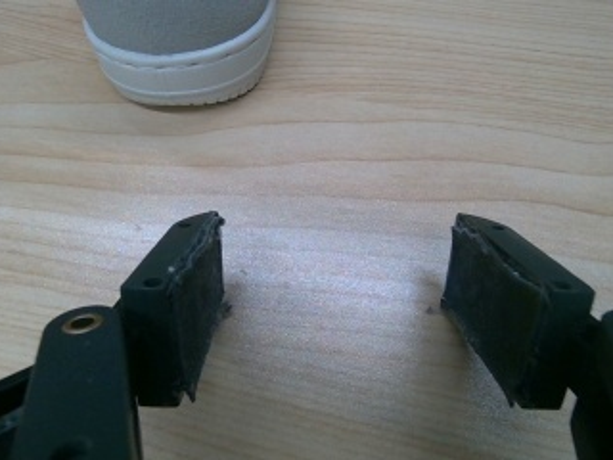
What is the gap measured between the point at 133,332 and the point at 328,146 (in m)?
0.086

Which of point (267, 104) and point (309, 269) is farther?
point (267, 104)

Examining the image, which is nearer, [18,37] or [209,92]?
[209,92]

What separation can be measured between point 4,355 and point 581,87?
0.194 meters

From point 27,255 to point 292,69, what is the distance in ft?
0.336

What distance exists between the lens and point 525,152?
0.132 metres

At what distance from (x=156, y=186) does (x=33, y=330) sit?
0.049 m

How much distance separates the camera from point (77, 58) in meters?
0.150

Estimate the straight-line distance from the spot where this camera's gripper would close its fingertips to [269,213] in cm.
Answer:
2.3

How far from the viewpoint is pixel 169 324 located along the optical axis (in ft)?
0.215

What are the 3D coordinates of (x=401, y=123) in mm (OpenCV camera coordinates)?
(31, -35, 137)

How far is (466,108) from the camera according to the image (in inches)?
5.55

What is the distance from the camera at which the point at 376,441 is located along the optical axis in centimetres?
9.2

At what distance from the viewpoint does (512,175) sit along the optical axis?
0.419 ft

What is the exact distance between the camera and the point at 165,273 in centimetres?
6.8

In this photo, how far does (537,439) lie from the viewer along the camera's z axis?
9.3 cm

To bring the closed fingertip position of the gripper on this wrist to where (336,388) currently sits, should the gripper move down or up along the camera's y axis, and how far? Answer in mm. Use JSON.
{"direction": "down", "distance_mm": 30}

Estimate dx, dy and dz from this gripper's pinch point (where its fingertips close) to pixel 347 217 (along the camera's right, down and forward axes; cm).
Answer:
(0.4, -1.0, 0.7)

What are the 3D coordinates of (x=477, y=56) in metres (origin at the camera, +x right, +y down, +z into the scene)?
(0.063, -0.064, 0.154)

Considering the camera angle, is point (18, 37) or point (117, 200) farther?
point (18, 37)

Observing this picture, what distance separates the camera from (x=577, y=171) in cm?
12.9

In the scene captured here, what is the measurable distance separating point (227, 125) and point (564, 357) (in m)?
0.111

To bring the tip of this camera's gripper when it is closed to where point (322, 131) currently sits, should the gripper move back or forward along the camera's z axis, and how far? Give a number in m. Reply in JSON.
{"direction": "forward", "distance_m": 0.022}

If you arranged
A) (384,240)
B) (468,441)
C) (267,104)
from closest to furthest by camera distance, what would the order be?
1. (468,441)
2. (384,240)
3. (267,104)

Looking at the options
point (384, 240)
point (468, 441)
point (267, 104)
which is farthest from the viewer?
point (267, 104)

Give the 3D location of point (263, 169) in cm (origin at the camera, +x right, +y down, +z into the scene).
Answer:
(-1.3, -1.8, 12.7)

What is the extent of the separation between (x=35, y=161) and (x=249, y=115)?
0.223ft
